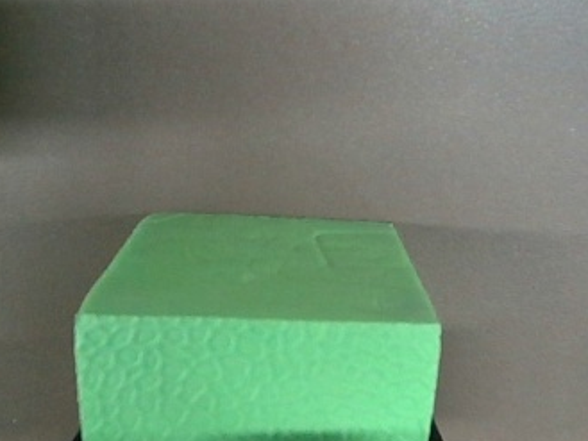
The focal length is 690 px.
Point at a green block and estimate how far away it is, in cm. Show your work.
Location: (260, 352)
Endpoints: (81, 403), (431, 403)
Size in the image = 431 - 81 = 350 px
Real size ~ 5.8 cm
Distance = focal length * real size / size in the image = 690 * 5.8 / 350 = 11.4 cm
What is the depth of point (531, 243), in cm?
16.9
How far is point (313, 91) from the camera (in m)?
0.159
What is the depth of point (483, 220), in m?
0.168
